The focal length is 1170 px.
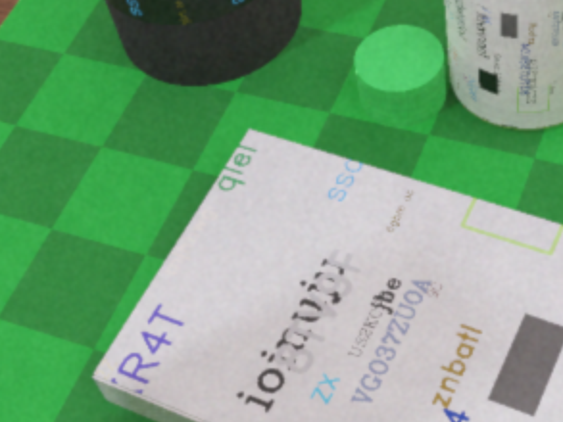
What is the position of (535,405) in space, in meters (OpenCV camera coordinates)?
(0.086, 0.066, 0.395)

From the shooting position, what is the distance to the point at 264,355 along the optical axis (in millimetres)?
423

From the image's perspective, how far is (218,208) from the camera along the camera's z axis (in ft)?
1.524

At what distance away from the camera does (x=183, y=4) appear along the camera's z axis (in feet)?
1.603

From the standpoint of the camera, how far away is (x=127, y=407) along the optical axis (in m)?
0.440

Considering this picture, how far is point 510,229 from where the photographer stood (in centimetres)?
43.7

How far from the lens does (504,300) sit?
0.420m

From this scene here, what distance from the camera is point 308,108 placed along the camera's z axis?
0.513m

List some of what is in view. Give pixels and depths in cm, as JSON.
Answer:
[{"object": "cylinder", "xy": [400, 75], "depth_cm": 48.4}, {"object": "book", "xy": [400, 350], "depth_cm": 41.5}]

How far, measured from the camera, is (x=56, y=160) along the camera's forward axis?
519 mm
